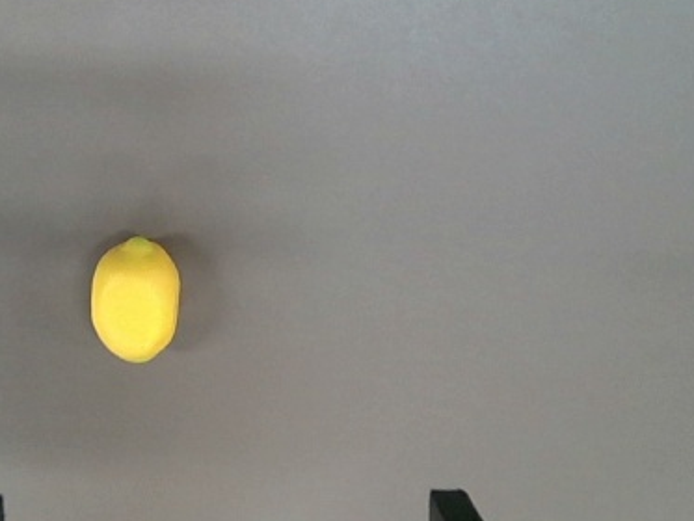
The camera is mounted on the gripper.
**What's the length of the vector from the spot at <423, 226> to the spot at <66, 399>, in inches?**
~12.1 inches

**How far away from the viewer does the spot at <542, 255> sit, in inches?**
~21.6 inches

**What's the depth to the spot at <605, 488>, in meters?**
~0.621 meters

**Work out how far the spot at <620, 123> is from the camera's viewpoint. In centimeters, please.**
~52.1 centimeters

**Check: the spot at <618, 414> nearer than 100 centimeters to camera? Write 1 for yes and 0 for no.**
1

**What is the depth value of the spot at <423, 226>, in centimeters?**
~53.3 centimeters

